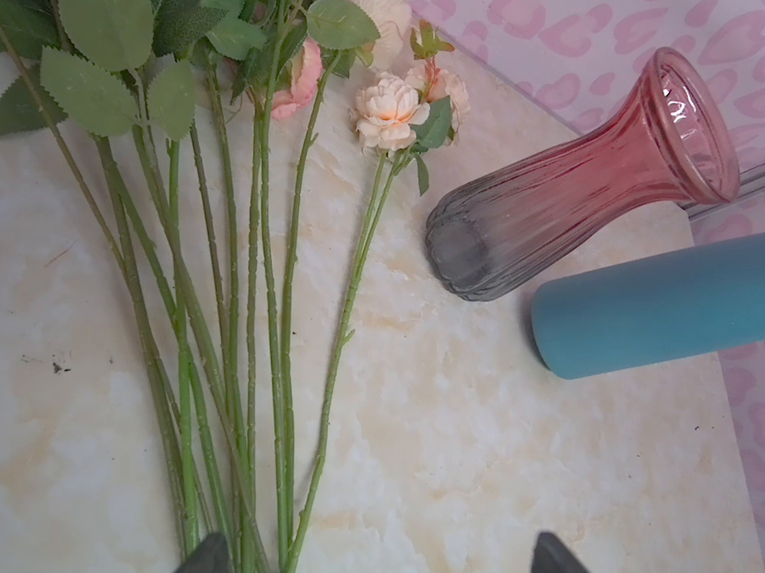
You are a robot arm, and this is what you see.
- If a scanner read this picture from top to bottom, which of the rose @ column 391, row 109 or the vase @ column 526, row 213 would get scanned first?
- The rose.
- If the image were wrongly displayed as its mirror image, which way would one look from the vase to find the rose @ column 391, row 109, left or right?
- Right.
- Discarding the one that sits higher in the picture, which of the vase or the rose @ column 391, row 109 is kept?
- The vase.
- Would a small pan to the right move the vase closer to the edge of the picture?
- No.
